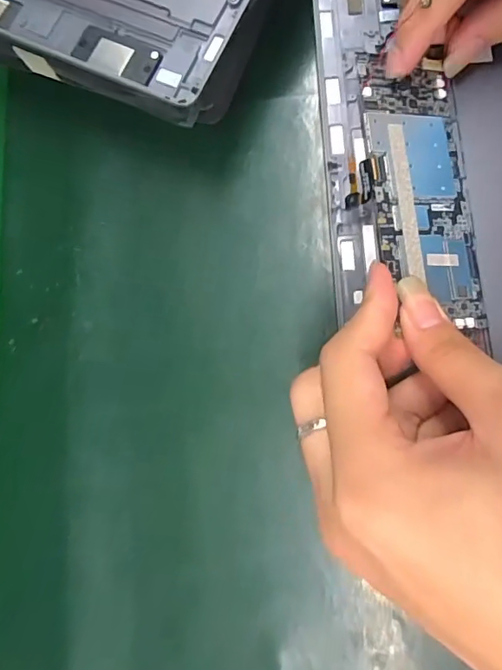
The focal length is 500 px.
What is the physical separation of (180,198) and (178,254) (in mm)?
29

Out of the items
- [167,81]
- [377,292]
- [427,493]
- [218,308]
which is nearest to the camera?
[427,493]

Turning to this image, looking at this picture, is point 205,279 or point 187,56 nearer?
point 187,56

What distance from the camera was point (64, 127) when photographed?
0.841 ft

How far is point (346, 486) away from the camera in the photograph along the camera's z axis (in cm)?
14.0

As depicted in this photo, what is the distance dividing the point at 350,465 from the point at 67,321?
170mm

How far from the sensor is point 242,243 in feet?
0.82

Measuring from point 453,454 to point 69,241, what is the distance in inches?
8.08

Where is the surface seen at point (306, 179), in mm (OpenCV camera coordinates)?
(28, -80, 245)

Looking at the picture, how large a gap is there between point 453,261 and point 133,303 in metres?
0.15

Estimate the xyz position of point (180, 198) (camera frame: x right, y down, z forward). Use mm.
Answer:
(-36, -72, 257)

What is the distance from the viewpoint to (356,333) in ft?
0.55

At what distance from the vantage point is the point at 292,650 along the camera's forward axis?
0.24 m

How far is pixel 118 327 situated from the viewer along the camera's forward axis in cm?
25.8

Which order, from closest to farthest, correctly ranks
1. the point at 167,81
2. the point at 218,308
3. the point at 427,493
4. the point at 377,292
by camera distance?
the point at 427,493, the point at 377,292, the point at 167,81, the point at 218,308

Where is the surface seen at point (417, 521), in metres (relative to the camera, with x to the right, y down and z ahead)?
(0.043, 0.045, 0.135)

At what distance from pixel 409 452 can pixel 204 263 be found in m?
0.15

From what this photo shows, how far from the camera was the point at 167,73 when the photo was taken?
204mm

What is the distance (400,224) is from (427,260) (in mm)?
19

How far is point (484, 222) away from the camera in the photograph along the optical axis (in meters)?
0.23

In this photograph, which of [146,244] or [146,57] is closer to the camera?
[146,57]

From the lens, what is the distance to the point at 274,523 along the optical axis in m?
0.24
